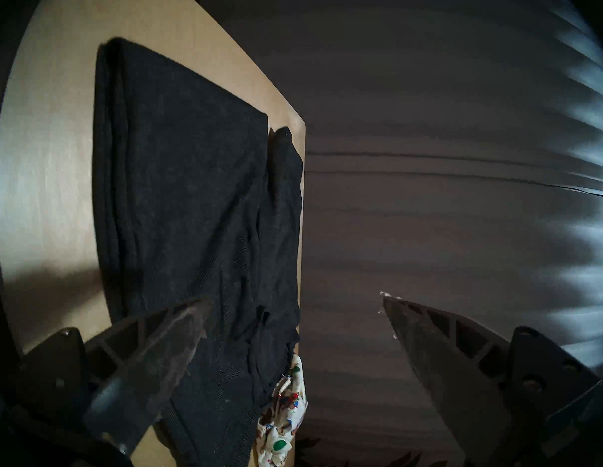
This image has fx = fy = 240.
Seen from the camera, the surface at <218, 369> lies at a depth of 25.5 cm.
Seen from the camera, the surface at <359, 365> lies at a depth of 121.8 cm.
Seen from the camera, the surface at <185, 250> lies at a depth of 20.0 cm.
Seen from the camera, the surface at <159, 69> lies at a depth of 15.1 cm.
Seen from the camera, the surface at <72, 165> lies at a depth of 11.7 cm.
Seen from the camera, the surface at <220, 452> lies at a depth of 24.4 cm.
